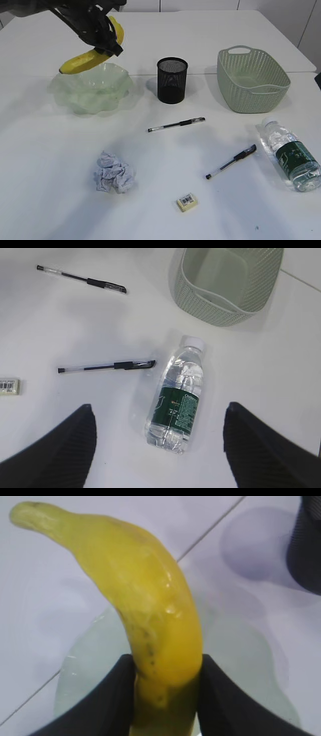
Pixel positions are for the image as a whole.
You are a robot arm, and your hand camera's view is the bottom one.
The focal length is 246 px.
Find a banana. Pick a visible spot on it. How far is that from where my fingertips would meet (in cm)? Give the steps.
Where the fingertips would meet: at (165, 672), depth ≈ 12.0 cm
Banana: at (145, 601), depth ≈ 8.9 cm
Forward = object depth - fingertip depth = 8.9 - 12.0 = -3.1 cm
Right of the fingertips ≈ -0.8 cm
Down from the fingertips ≈ -3.4 cm
Distance = √(forward² + right² + down²) = √((-3.1)² + (-0.8)² + (-3.4)²) = 4.7 cm
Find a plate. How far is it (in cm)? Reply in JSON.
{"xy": [240, 661], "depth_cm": 24.4}
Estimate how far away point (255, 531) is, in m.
0.265
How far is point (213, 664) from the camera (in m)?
0.105
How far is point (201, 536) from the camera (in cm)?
28.4
